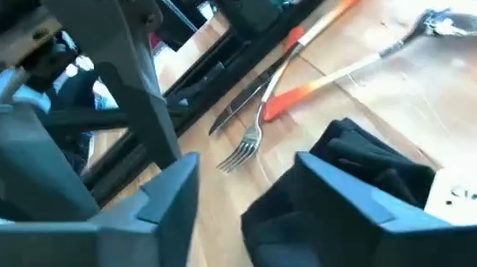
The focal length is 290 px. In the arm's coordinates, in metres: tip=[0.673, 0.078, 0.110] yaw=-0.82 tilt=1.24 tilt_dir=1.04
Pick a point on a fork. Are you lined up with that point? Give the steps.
Fork: pixel (241, 151)
Spot straight below the gripper: (360, 247)
Offset right in the image ≈ -0.078 m
Offset up in the image ≈ 0.106 m
Image right, in the arm's axes = (cos(yaw), sin(yaw)) = (cos(-0.82), sin(-0.82)) = (0.682, -0.731)
Image up, in the arm's axes = (-sin(yaw), cos(yaw)) = (0.731, 0.682)
Move = offset right × image right + offset up × image up = -0.078 × (0.682, -0.731) + 0.106 × (0.731, 0.682) = (0.024, 0.129) m
New position = tip + move = (0.673, 0.078) + (0.024, 0.129) = (0.697, 0.207) m
Length of the move = √(0.024² + 0.129²) = 0.131 m
Lined up (within 0.02 m)? 0.131 ≥ 0.02, so no
